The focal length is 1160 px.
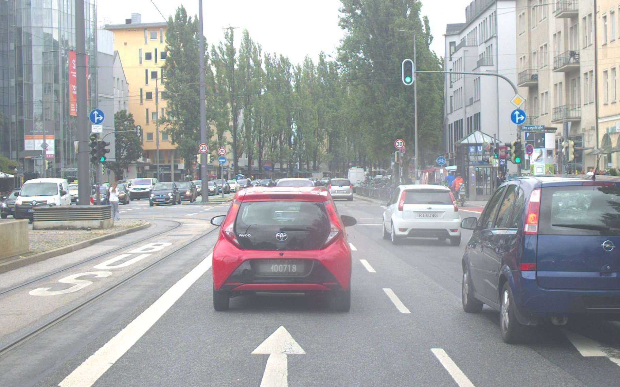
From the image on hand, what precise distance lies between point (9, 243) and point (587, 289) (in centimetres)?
1322

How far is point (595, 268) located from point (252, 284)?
4.09 metres

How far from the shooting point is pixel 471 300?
15.2 meters

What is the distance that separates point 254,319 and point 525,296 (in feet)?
11.4

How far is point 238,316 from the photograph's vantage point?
13.3 metres

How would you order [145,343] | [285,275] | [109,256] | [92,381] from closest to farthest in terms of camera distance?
[92,381], [145,343], [285,275], [109,256]

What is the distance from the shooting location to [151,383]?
8.89 metres

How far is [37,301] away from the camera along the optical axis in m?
14.8

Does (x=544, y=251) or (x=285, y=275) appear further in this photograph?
(x=285, y=275)

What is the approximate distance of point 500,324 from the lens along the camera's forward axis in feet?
41.6

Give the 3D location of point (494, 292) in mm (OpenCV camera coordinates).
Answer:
(1948, 1042, 12320)

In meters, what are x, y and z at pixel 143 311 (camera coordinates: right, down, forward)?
(-1.92, 1.36, 13.42)

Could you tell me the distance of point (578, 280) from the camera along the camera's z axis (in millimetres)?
9960

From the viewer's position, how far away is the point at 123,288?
1639 cm

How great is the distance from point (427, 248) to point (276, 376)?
1781 centimetres

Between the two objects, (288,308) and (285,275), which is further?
(288,308)

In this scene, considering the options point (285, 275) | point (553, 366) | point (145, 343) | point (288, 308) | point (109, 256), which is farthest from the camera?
point (109, 256)

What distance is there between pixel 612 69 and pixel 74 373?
72787 mm

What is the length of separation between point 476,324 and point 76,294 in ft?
18.7

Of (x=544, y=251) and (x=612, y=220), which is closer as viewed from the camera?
(x=544, y=251)

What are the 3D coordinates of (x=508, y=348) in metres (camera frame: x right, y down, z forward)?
(1.85, 1.44, 10.85)

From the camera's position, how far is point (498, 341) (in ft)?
37.5

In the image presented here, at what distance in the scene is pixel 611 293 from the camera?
10034 mm
